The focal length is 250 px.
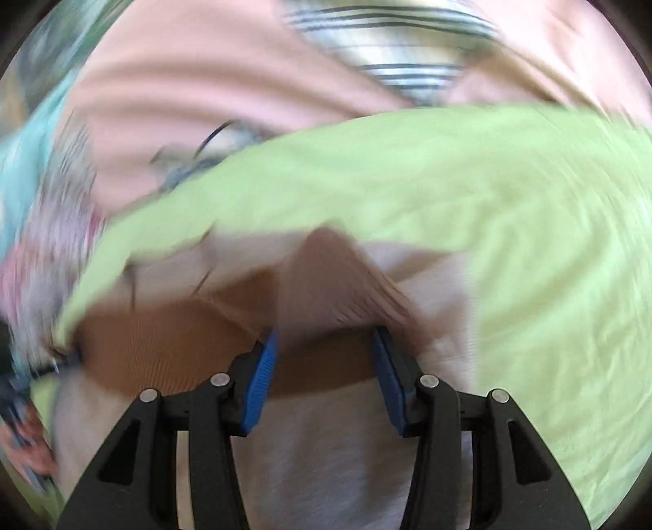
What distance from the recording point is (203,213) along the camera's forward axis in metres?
0.243

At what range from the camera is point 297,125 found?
0.258 metres

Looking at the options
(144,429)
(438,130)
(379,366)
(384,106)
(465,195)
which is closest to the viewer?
(144,429)

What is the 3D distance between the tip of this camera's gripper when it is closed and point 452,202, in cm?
12.1

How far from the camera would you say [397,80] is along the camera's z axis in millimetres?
203

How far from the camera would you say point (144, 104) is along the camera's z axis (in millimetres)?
221

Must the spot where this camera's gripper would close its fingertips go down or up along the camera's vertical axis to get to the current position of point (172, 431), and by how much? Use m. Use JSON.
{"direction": "down", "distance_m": 0.019}

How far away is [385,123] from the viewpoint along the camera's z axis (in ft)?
0.689

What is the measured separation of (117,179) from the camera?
0.322 meters

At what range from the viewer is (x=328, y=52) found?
18.5 cm

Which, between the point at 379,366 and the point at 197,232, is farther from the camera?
the point at 197,232

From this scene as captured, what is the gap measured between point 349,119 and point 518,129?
0.182m

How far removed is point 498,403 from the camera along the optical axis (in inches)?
2.29

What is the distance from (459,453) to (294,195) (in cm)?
20.6

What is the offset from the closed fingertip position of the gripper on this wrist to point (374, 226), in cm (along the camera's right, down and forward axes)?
(3.3, -6.6, 3.7)

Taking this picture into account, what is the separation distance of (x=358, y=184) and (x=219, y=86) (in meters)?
0.212

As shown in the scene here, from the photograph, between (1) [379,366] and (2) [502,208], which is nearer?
(1) [379,366]

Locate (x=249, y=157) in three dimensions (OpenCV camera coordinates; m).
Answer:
(-0.085, -0.128, 0.259)

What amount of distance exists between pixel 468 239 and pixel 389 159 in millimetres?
100

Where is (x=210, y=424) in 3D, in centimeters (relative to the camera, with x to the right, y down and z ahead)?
(-3.2, 4.3, 5.5)

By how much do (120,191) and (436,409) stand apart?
0.535 m

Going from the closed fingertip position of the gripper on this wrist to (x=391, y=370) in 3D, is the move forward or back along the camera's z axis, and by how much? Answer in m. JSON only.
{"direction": "back", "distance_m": 0.048}

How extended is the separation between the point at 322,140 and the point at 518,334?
230 millimetres

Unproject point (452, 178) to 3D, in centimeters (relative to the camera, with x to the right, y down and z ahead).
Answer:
(9.5, -6.7, 16.0)

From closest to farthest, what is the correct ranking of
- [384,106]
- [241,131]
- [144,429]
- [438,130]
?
[144,429] < [438,130] < [384,106] < [241,131]

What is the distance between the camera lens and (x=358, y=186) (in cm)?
19.0

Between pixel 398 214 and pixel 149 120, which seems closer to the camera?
pixel 398 214
